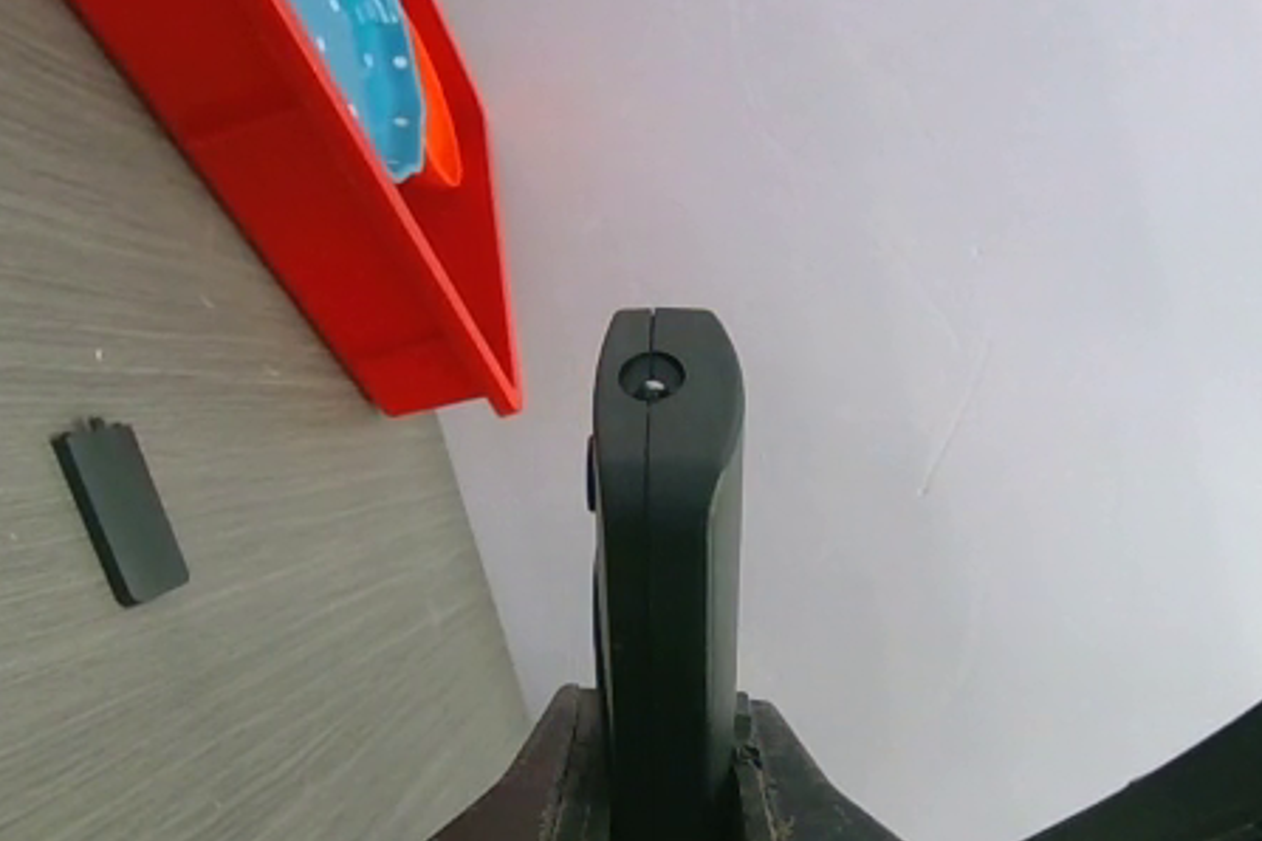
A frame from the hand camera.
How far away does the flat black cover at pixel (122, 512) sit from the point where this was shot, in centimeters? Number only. 35
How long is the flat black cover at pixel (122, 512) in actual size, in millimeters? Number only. 61
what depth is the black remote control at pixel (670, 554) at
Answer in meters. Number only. 0.09
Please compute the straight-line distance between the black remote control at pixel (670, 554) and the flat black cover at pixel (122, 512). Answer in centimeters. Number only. 32
